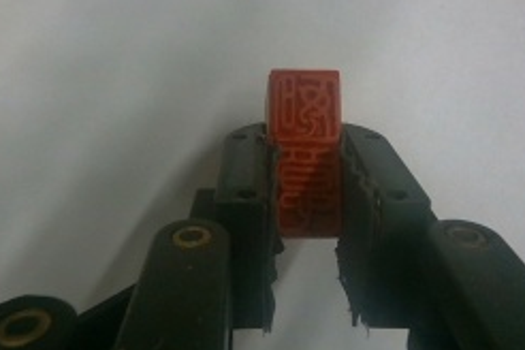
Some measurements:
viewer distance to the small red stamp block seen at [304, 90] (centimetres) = 10.2
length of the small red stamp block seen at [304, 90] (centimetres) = 3.6
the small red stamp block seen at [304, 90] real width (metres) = 0.013
